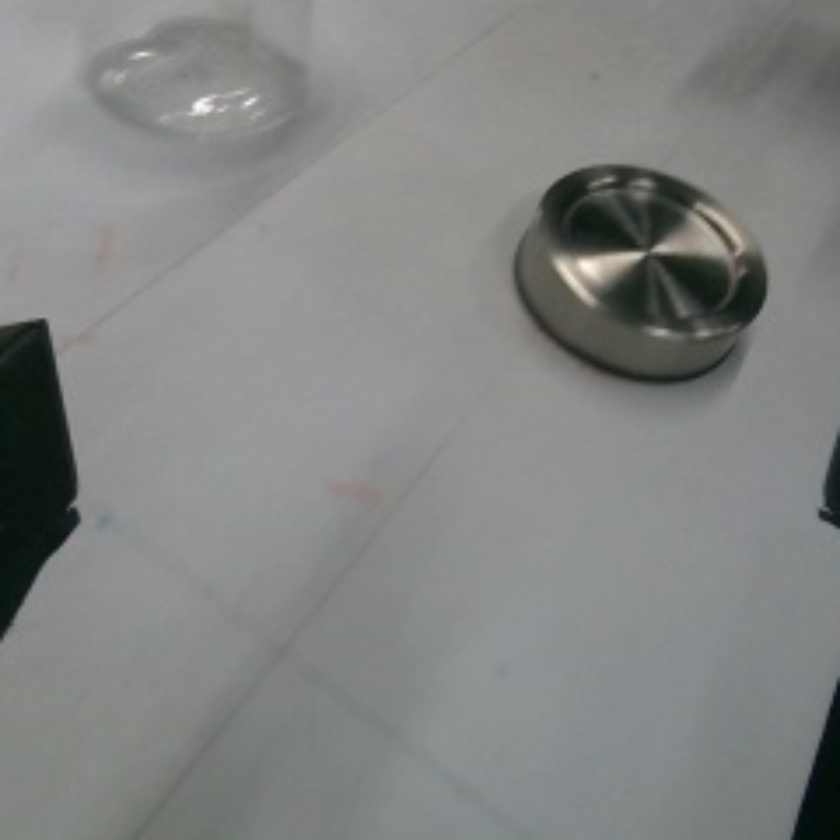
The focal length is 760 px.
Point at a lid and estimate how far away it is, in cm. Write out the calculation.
Location: (642, 267)
Opposite edges: (533, 219), (746, 326)
Size in pixels = √((746 − 533)² + (326 − 219)²) = 238 px
Real size ≈ 6.7 cm
Distance = focal length × real size / size in pixels = 760 × 6.7 / 238 = 21.4 cm
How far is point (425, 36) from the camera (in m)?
0.303
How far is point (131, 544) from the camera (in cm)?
16.2
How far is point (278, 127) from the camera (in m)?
0.253
